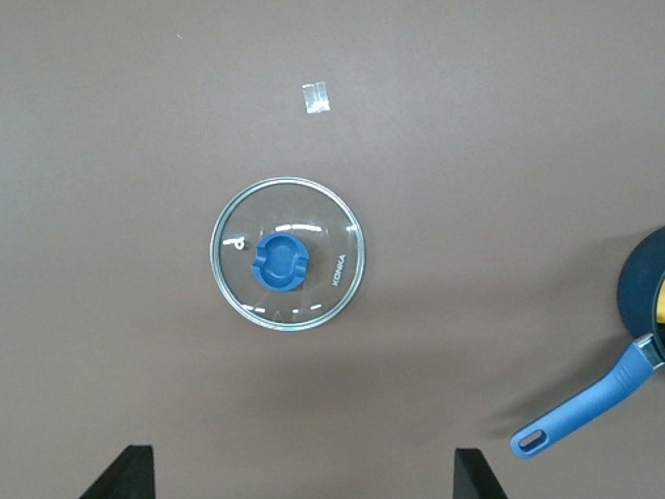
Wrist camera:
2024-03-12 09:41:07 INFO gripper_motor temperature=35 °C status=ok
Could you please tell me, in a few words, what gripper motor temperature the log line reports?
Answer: 35 °C
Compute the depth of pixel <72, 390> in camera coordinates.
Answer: 60.3 cm
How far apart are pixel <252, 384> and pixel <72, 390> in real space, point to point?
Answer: 21.8 cm
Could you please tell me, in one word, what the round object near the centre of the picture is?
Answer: Lid
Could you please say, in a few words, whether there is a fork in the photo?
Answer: No, there isn't.
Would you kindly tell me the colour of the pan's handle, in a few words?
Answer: Blue
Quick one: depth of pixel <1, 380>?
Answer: 60.6 cm
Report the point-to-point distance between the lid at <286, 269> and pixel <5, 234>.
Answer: 33.5 cm
